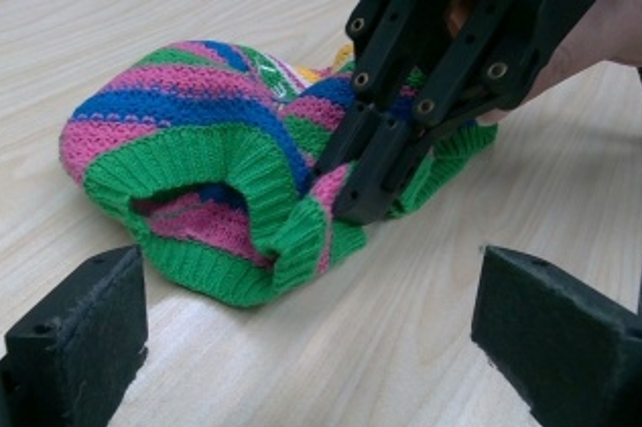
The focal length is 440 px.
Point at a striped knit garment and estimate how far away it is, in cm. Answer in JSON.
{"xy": [191, 143], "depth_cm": 16.2}
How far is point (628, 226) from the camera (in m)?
0.223
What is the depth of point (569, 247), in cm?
20.8
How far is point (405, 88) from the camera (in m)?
0.186
